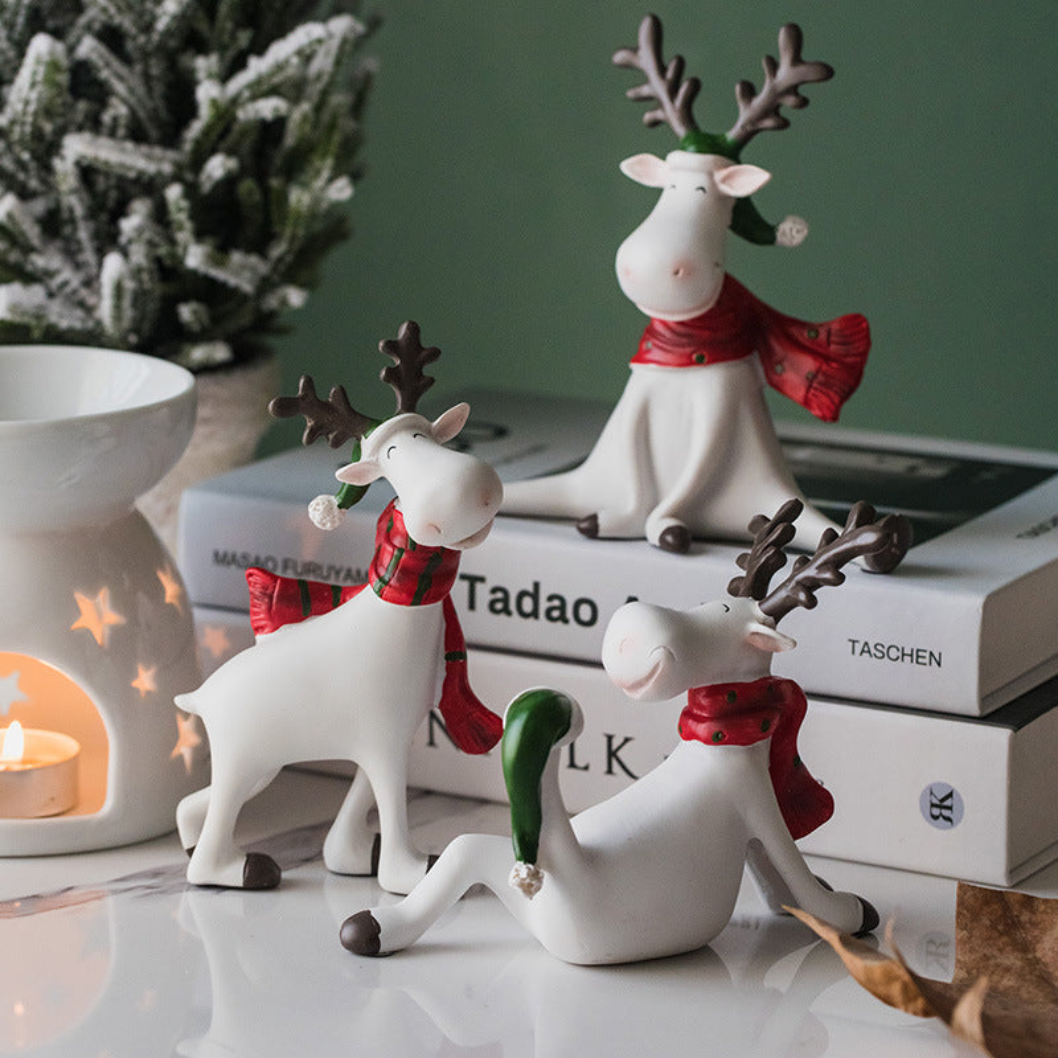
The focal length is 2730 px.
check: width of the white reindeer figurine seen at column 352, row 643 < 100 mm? yes
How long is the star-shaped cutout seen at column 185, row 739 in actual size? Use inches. roughly 0.6 in
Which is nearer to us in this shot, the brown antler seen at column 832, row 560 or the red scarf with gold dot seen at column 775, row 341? the brown antler
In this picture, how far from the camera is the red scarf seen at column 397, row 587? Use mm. roughly 715 mm
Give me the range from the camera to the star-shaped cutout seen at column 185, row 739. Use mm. roughly 771 mm
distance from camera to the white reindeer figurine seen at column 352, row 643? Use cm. roughly 71.9 cm
